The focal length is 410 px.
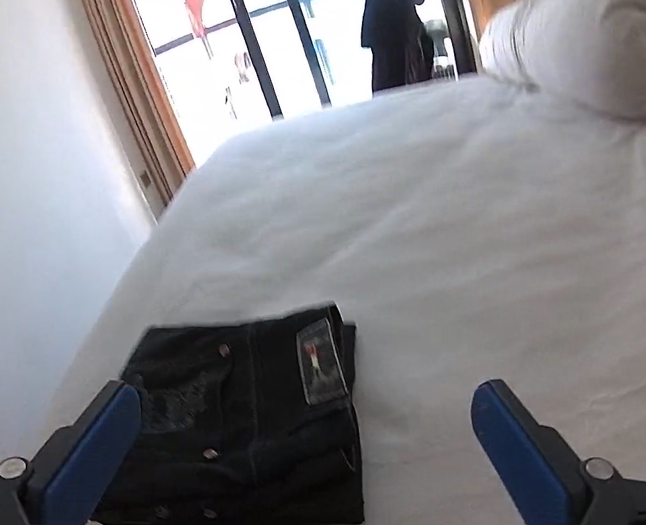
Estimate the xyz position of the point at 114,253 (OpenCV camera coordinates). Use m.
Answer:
(-1.022, -0.046, 1.810)

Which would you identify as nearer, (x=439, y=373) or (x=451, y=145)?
(x=439, y=373)

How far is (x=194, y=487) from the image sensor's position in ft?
0.86

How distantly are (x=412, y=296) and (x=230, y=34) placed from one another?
9.619 feet

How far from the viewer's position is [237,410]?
329 mm

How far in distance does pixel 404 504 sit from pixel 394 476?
0.089 feet

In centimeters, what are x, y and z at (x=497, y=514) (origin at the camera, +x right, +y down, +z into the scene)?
(12.9, 18.2, 23.4)

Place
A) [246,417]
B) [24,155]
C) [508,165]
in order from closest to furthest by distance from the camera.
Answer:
[246,417] → [508,165] → [24,155]

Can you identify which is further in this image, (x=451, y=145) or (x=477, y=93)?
(x=477, y=93)

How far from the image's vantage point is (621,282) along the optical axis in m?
0.37

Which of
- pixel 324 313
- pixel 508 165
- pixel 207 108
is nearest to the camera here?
pixel 324 313

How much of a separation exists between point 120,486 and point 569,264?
1.696 ft

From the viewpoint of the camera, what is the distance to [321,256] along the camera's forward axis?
0.57 metres

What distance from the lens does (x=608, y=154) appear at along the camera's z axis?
23.97 inches

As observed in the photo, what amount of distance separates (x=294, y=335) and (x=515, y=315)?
230mm

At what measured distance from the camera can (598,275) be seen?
1.296 feet

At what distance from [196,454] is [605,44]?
1026 millimetres

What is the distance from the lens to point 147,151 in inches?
85.62

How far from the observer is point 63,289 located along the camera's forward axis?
1.37 metres

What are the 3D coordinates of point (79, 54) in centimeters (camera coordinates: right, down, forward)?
(-125.3, -109.0, 163.5)

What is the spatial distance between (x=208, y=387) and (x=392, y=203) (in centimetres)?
41.7

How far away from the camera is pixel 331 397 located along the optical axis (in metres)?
0.33

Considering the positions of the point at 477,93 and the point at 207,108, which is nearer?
the point at 477,93
